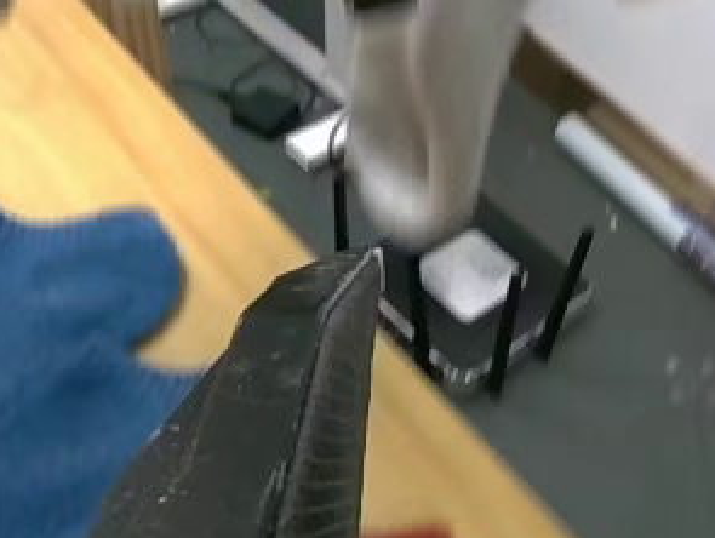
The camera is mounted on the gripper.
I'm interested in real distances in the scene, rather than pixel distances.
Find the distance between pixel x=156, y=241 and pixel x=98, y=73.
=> Estimated: 13.2 centimeters.
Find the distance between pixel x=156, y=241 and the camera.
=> The depth is 39.1 centimeters.
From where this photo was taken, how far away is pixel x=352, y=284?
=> That's 9.3 centimeters.
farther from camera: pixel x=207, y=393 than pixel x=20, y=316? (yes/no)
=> No.
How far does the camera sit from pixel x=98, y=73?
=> Estimated at 47.9 centimeters.
